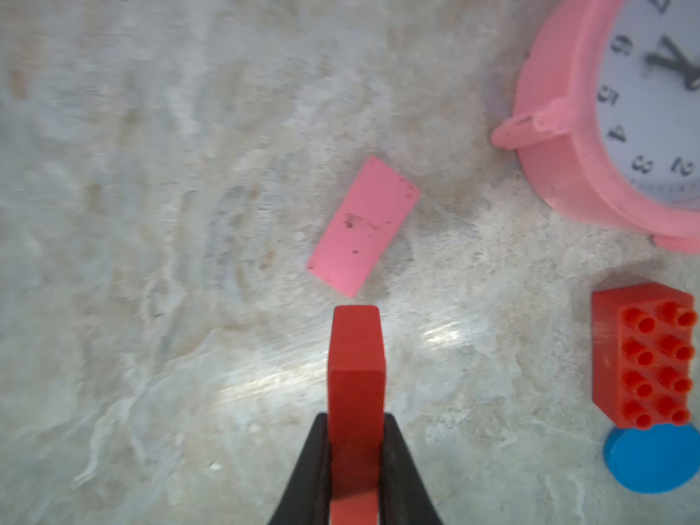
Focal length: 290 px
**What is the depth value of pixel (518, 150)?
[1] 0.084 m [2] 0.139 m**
2

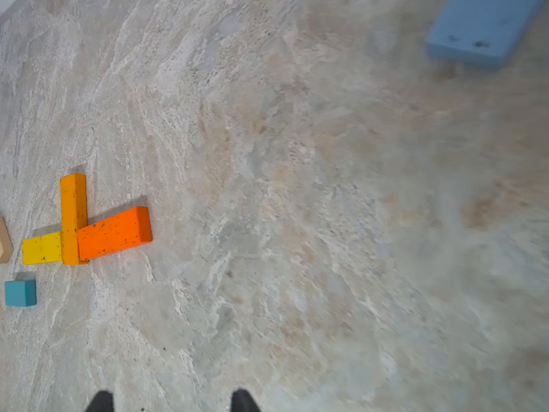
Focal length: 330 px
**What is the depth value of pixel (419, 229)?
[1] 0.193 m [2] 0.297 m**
1

